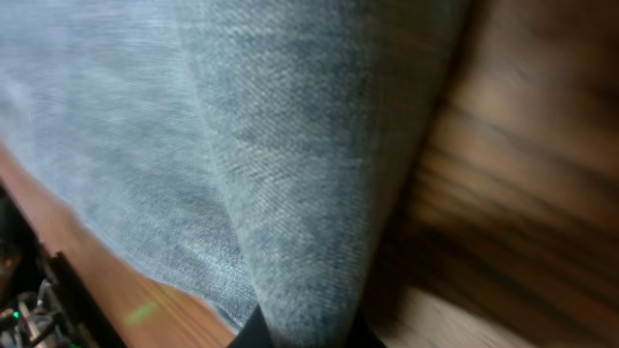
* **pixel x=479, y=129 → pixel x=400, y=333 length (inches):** 2.7
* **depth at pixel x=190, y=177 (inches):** 4.9
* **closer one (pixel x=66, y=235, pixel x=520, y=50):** pixel x=520, y=50
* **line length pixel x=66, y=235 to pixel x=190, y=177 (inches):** 13.5
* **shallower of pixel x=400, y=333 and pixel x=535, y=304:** pixel x=535, y=304
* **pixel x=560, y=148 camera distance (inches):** 2.4
